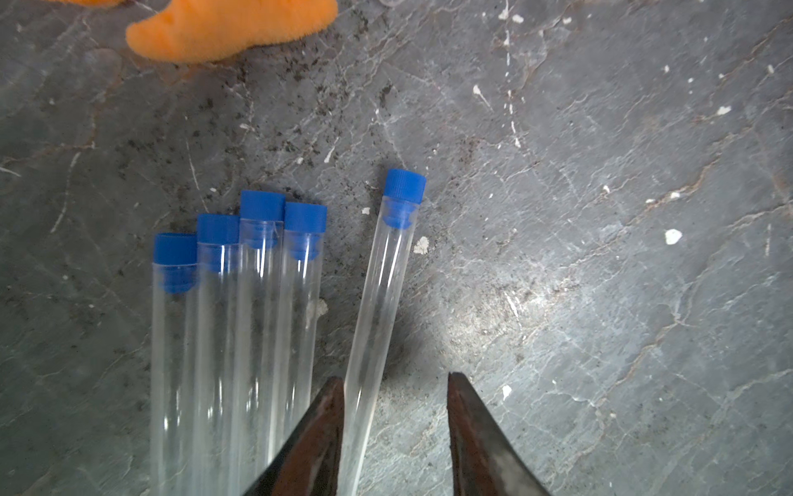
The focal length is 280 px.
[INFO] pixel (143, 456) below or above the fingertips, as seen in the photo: below
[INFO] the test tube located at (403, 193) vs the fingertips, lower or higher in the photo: higher
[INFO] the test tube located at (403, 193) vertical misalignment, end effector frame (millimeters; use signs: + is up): +53
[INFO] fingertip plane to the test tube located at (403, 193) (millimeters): 42
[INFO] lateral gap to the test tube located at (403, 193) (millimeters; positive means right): +3
